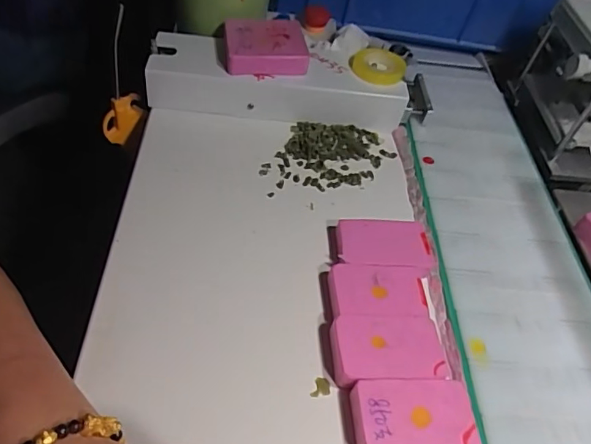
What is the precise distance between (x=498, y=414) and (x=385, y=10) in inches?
19.29

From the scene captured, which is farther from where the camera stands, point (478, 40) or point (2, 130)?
point (2, 130)

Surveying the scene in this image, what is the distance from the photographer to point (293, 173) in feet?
1.503

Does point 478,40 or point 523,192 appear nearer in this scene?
point 523,192

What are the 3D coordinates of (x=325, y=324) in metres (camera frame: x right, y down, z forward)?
(0.021, 0.076, 0.365)

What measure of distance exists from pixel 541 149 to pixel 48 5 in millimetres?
883

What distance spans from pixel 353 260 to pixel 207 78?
0.228m

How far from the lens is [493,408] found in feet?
1.095

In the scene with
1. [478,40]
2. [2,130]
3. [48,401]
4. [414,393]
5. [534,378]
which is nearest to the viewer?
[48,401]

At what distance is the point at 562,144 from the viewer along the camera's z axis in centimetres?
50.8

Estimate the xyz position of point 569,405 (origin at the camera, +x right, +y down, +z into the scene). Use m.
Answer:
(0.179, 0.121, 0.343)

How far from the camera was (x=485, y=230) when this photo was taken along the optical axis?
0.435 meters

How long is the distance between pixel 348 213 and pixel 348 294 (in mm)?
90

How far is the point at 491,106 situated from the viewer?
0.570 m

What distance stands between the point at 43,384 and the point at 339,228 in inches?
9.80

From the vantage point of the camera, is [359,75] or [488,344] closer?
[488,344]

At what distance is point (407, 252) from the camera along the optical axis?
0.392 metres

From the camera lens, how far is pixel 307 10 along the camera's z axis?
56.5 centimetres

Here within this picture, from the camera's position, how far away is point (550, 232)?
452mm

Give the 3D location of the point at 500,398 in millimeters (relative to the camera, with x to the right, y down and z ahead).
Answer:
(135, 117, 340)

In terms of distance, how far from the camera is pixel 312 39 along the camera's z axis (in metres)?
0.535

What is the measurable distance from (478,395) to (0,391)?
0.947 ft

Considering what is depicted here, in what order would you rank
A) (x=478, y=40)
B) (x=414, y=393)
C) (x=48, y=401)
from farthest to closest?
(x=478, y=40) → (x=414, y=393) → (x=48, y=401)
